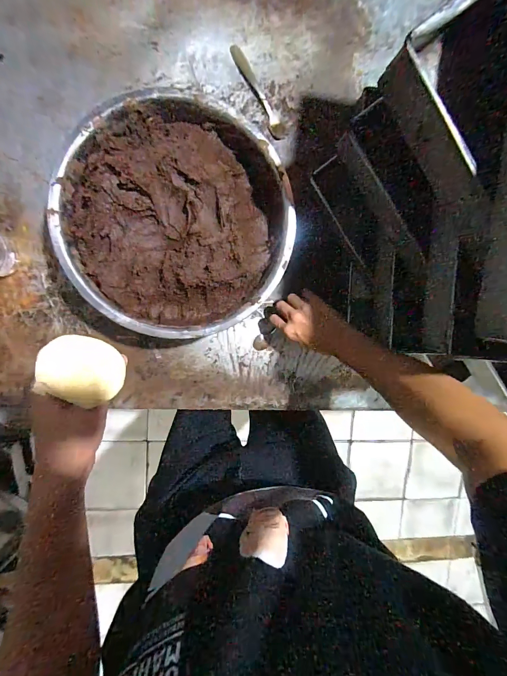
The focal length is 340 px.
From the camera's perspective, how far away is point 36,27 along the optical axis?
22.49 inches

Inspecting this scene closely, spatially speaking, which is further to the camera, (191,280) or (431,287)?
(191,280)

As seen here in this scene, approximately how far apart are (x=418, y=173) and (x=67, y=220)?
1.602 feet

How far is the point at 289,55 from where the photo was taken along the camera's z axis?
0.631m

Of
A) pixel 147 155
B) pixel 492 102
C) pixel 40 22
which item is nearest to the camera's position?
pixel 492 102

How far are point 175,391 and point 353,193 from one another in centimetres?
46.8

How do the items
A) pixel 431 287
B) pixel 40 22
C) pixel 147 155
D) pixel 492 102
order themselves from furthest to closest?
1. pixel 40 22
2. pixel 147 155
3. pixel 431 287
4. pixel 492 102

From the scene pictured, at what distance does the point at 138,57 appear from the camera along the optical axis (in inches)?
23.55

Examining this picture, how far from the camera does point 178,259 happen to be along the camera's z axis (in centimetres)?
50.9

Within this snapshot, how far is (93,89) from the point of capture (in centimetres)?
60.0

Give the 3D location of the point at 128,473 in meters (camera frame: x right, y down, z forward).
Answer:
(-0.542, 0.587, 1.460)

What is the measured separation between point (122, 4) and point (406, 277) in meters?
0.665

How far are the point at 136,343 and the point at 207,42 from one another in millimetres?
563

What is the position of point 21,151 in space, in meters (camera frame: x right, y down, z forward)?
(-0.408, -0.327, 0.593)

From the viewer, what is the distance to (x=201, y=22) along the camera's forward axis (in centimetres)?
61.3

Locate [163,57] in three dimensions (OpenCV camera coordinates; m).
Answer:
(-0.162, -0.502, 0.603)

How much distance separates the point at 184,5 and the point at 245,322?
580 mm

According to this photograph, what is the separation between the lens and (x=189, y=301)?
1.840ft

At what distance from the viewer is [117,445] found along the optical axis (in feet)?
4.741

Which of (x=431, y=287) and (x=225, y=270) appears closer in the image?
(x=431, y=287)

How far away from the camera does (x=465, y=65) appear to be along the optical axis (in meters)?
0.342

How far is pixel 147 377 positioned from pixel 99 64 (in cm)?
56.6

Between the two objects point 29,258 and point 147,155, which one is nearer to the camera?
point 147,155
